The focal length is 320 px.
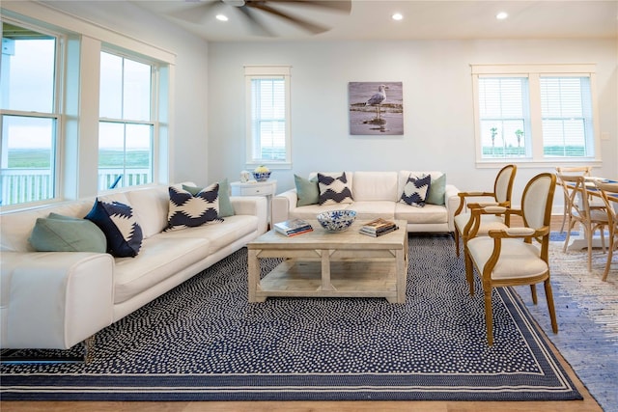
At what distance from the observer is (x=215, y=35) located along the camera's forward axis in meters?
5.01

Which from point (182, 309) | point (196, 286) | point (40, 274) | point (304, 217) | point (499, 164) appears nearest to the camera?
point (40, 274)

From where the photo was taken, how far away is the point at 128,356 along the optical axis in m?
1.77

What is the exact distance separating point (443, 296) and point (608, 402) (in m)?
1.12

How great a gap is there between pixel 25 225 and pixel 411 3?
4460 mm

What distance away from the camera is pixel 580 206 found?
3.37 metres

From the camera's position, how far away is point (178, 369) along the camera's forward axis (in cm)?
165

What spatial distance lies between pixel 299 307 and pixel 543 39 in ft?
19.2

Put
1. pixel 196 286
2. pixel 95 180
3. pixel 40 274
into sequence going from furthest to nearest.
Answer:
pixel 95 180 > pixel 196 286 > pixel 40 274

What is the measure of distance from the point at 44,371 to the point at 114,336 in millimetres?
378

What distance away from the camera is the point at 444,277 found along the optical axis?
2.86 meters

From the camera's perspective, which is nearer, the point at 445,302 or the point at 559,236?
the point at 445,302

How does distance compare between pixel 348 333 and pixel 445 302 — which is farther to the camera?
pixel 445 302

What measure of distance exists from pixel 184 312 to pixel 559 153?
240 inches

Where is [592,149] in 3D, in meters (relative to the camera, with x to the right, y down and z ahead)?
(4.63, -0.93, 5.27)

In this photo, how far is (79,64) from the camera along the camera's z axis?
10.3 feet

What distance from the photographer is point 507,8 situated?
4133 millimetres

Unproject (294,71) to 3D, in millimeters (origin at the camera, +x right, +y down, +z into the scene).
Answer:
(-232, -2219, 5324)

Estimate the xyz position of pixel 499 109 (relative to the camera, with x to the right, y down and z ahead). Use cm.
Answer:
(317, -160, 535)

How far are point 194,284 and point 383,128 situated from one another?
3.86 m

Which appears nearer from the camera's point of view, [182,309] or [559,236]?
[182,309]

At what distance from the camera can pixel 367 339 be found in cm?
188

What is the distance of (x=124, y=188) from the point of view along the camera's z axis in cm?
388
